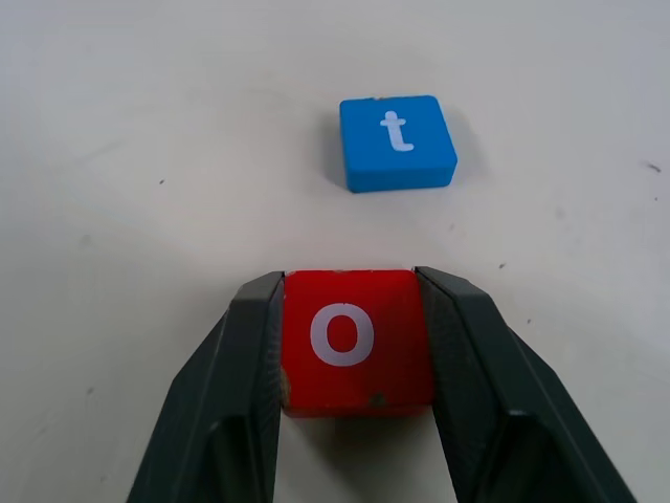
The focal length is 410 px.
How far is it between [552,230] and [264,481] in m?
0.10

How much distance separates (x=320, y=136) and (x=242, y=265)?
0.182 ft

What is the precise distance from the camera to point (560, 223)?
12.0cm

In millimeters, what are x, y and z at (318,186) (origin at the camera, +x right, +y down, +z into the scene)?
(-3, -20, 130)

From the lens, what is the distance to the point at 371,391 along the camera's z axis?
83 mm

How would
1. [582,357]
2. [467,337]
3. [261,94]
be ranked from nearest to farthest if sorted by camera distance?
1. [467,337]
2. [582,357]
3. [261,94]

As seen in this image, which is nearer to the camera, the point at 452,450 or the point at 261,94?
the point at 452,450

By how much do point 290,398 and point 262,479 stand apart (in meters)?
0.02

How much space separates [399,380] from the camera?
0.08m

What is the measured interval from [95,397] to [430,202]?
10.3cm

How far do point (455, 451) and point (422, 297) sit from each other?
33 millimetres

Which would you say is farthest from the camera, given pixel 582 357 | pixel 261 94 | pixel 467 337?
pixel 261 94

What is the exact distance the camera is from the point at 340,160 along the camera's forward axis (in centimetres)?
13.5

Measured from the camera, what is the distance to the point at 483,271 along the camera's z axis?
113 millimetres

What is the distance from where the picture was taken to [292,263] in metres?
0.12

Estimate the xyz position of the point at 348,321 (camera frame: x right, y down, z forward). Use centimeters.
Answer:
(0.4, 1.6, 9.2)

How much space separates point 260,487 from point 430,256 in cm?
7.2

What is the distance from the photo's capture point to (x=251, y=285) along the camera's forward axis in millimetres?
90

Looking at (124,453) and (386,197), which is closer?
(124,453)

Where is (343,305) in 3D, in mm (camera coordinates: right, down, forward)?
(3, 12, 94)

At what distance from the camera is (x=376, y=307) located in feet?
0.30

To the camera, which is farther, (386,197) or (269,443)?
(386,197)

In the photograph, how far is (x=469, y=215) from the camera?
0.12 metres
